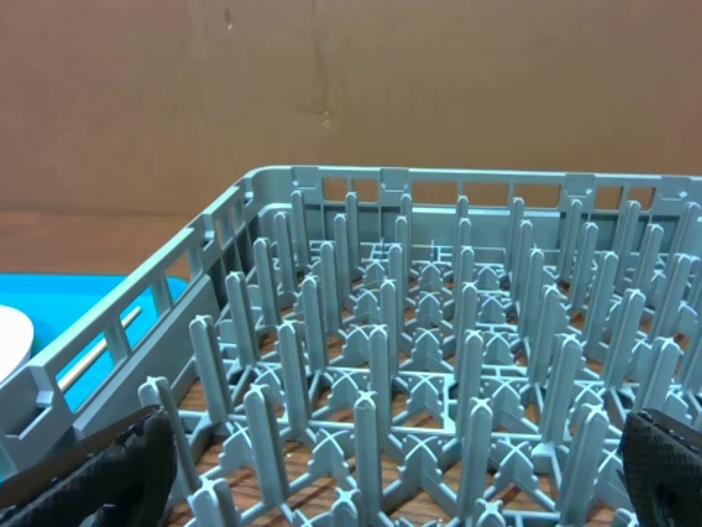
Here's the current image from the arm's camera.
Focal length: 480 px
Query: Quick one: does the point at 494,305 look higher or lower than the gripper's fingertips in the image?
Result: higher
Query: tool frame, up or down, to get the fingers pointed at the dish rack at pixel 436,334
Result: down
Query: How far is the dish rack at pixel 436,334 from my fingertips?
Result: 291 mm
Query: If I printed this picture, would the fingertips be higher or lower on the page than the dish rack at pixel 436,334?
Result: lower
